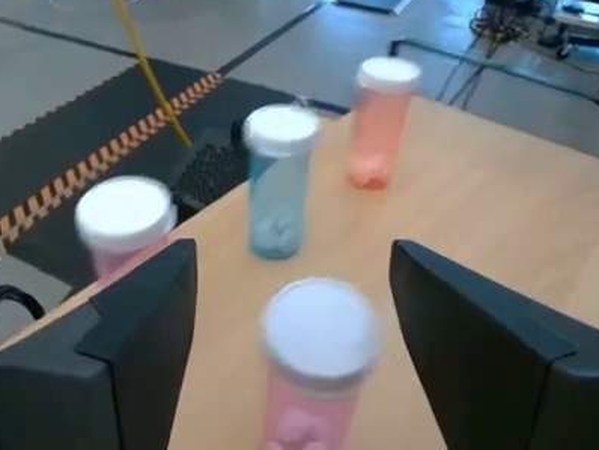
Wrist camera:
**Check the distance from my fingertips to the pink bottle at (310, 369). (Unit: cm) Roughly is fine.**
About 2 cm

